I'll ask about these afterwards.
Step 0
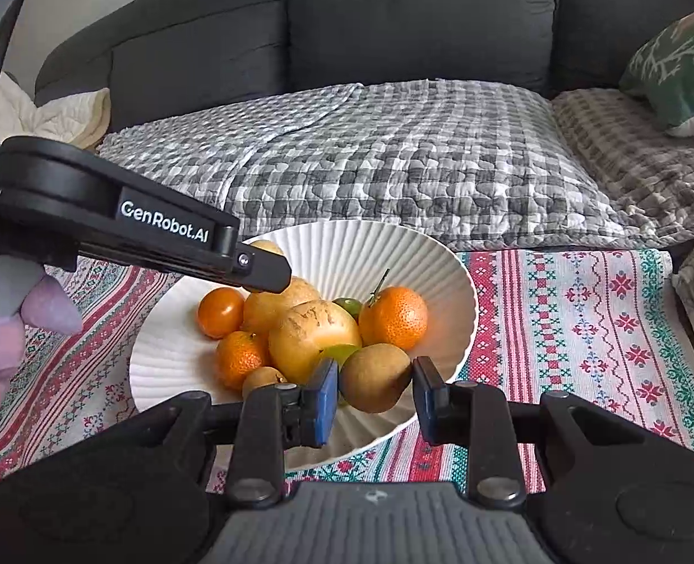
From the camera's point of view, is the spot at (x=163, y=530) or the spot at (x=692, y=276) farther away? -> The spot at (x=692, y=276) is deeper.
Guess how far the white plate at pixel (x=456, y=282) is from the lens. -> The white plate at pixel (x=456, y=282) sits about 24.2 cm away.
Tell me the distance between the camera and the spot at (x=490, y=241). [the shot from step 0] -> It's about 30.4 cm away.
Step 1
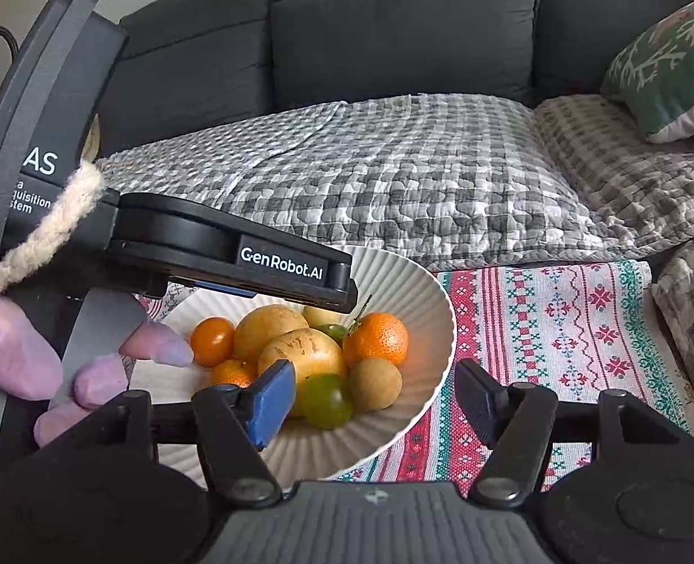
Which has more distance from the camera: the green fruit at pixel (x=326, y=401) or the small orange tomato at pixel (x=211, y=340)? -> The small orange tomato, I'd say.
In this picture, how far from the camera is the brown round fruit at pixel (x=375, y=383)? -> Estimated at 20.1 cm.
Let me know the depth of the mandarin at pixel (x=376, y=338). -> 22.5 cm.
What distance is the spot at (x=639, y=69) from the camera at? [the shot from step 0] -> Roughly 38.9 cm.
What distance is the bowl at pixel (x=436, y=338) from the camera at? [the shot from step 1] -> Looks like 23.0 cm.
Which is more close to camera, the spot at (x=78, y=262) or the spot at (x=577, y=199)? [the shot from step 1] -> Looks like the spot at (x=78, y=262).
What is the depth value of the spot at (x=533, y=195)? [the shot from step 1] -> Maybe 32.5 cm.
